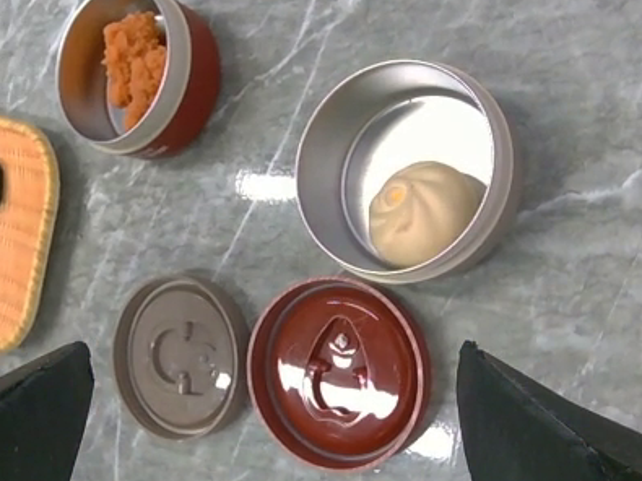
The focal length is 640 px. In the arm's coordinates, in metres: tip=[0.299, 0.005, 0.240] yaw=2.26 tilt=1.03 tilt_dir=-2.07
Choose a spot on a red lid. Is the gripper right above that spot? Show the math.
Red lid: at (338, 374)
Where the gripper would land: (513, 332)
Error right in the picture ~ -0.102 m
Error up in the picture ~ -0.026 m
Picture right, in the arm's axes = (cos(yaw), sin(yaw)) = (cos(2.26), sin(2.26)) = (-0.636, 0.772)
Picture up, in the arm's axes = (-sin(yaw), cos(yaw)) = (-0.772, -0.636)
Move = error right * picture right + error up * picture up = -0.102 * (-0.636, 0.772) + (-0.026) * (-0.772, -0.636) = (0.085, -0.062) m
Target = tip + move = (0.299, 0.005) + (0.085, -0.062) = (0.384, -0.057) m
Distance to move = sqrt(0.085**2 + (-0.062)**2) = 0.105 m
Lined up (within 0.02 m)? 0.105 >= 0.02, so no
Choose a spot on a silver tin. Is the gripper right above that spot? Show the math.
Silver tin: at (322, 163)
Where the gripper would land: (513, 332)
Error right in the picture ~ -0.095 m
Error up in the picture ~ 0.097 m
Picture right, in the arm's axes = (cos(yaw), sin(yaw)) = (cos(2.26), sin(2.26)) = (-0.636, 0.772)
Picture up, in the arm's axes = (-sin(yaw), cos(yaw)) = (-0.772, -0.636)
Move = error right * picture right + error up * picture up = -0.095 * (-0.636, 0.772) + 0.097 * (-0.772, -0.636) = (-0.014, -0.135) m
Target = tip + move = (0.299, 0.005) + (-0.014, -0.135) = (0.285, -0.130) m
Distance to move = sqrt((-0.014)**2 + (-0.135)**2) = 0.136 m
Lined up (within 0.02 m)? 0.136 >= 0.02, so no
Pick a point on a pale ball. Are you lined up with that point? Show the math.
Pale ball: at (425, 200)
Where the gripper would land: (513, 332)
Error right in the picture ~ -0.028 m
Error up in the picture ~ 0.066 m
Picture right, in the arm's axes = (cos(yaw), sin(yaw)) = (cos(2.26), sin(2.26)) = (-0.636, 0.772)
Picture up, in the arm's axes = (-sin(yaw), cos(yaw)) = (-0.772, -0.636)
Move = error right * picture right + error up * picture up = -0.028 * (-0.636, 0.772) + 0.066 * (-0.772, -0.636) = (-0.033, -0.064) m
Target = tip + move = (0.299, 0.005) + (-0.033, -0.064) = (0.266, -0.059) m
Distance to move = sqrt((-0.033)**2 + (-0.064)**2) = 0.072 m
Lined up (within 0.02 m)? 0.072 >= 0.02, so no
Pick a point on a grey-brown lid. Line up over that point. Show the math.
Grey-brown lid: at (181, 355)
Where the gripper would land: (513, 332)
Error right in the picture ~ -0.229 m
Error up in the picture ~ -0.020 m
Picture right, in the arm's axes = (cos(yaw), sin(yaw)) = (cos(2.26), sin(2.26)) = (-0.636, 0.772)
Picture up, in the arm's axes = (-sin(yaw), cos(yaw)) = (-0.772, -0.636)
Move = error right * picture right + error up * picture up = -0.229 * (-0.636, 0.772) + (-0.020) * (-0.772, -0.636) = (0.161, -0.164) m
Target = tip + move = (0.299, 0.005) + (0.161, -0.164) = (0.460, -0.159) m
Distance to move = sqrt(0.161**2 + (-0.164)**2) = 0.230 m
Lined up to begin with (within 0.02 m)? 0.230 >= 0.02, so no
